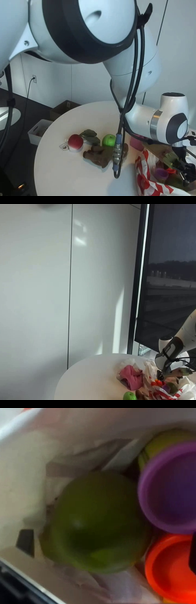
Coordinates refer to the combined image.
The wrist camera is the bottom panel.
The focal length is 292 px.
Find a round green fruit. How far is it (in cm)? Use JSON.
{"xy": [102, 521], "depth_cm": 15.8}
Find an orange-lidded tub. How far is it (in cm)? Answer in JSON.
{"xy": [177, 571], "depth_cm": 17.3}
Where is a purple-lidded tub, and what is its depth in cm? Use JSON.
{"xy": [191, 487], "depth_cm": 14.3}
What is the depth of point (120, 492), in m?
0.16
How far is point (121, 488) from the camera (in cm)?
16.4
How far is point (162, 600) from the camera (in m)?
0.21
